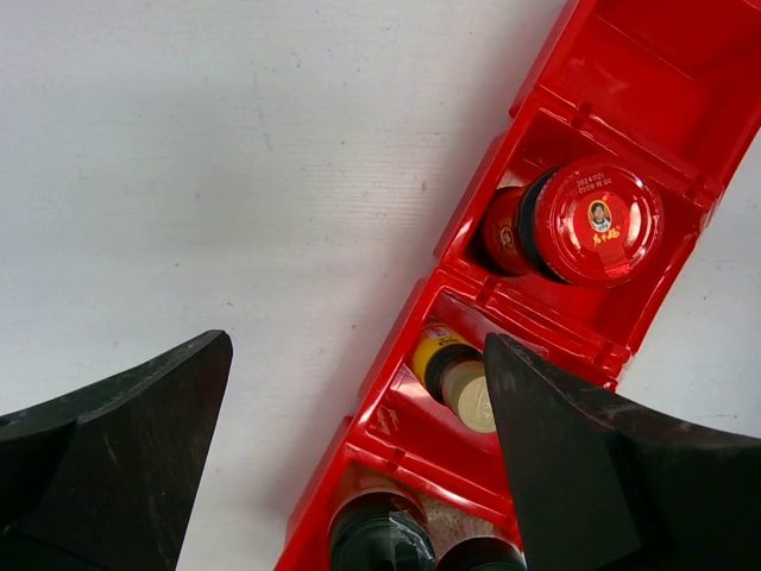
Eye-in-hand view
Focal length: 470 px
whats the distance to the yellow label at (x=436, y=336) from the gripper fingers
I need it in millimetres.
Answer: 141 mm
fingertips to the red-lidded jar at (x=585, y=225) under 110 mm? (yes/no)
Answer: no
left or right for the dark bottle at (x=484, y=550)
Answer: right
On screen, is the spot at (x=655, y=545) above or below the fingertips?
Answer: below
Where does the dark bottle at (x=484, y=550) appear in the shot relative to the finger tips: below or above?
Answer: below
